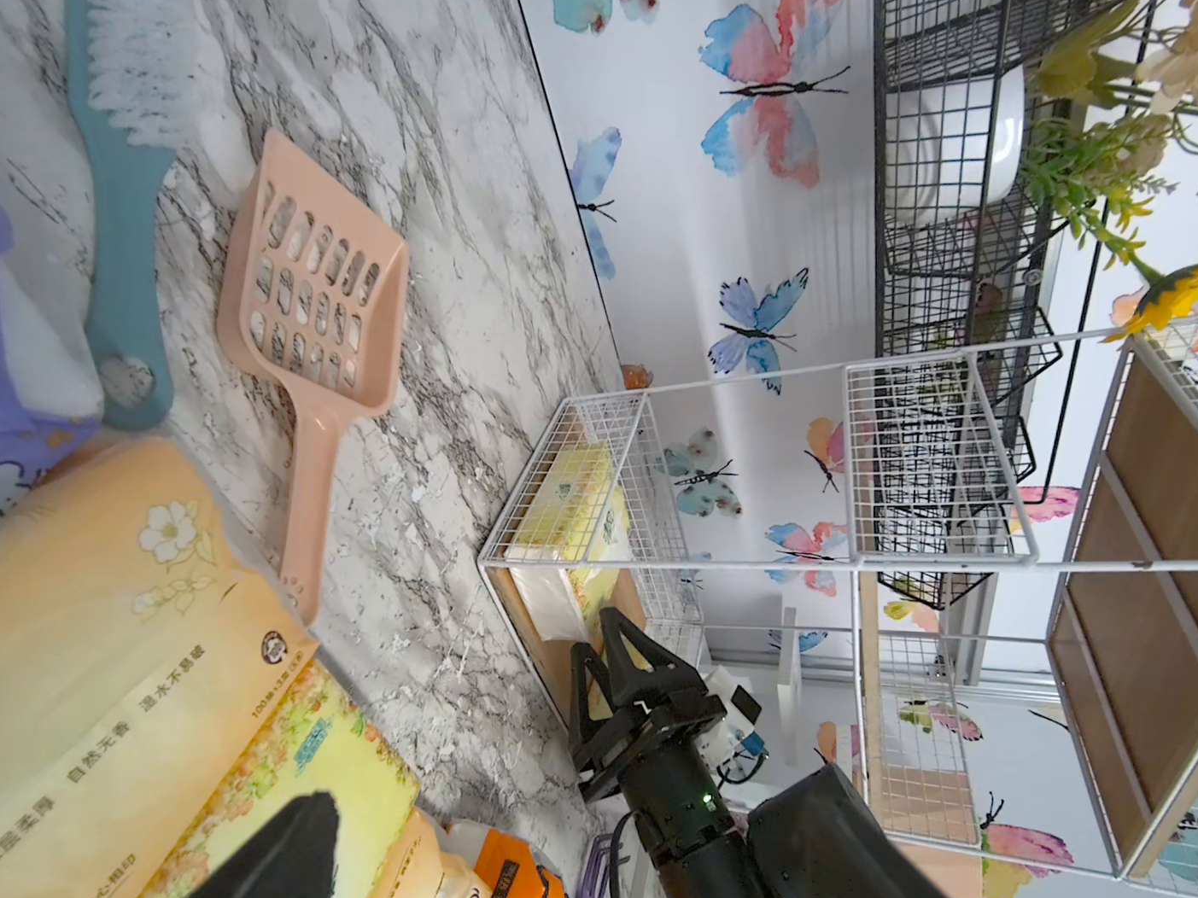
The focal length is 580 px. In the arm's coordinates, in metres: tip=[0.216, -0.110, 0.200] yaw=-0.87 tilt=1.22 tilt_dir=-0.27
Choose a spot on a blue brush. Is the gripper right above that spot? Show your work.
Blue brush: at (129, 18)
Spot straight below the gripper: (79, 725)
Offset right in the image ≈ 0.017 m
Offset up in the image ≈ 0.219 m
Image right, in the arm's axes = (cos(yaw), sin(yaw)) = (cos(-0.87), sin(-0.87)) = (0.645, -0.764)
Image up, in the arm's axes = (-sin(yaw), cos(yaw)) = (0.764, 0.645)
Move = offset right × image right + offset up × image up = 0.017 × (0.645, -0.764) + 0.219 × (0.764, 0.645) = (0.178, 0.128) m
Goal = tip + move = (0.216, -0.110) + (0.178, 0.128) = (0.394, 0.018) m
Distance to move = √(0.178² + 0.128²) = 0.219 m
Lined up (within 0.02 m)? 0.219 ≥ 0.02, so no
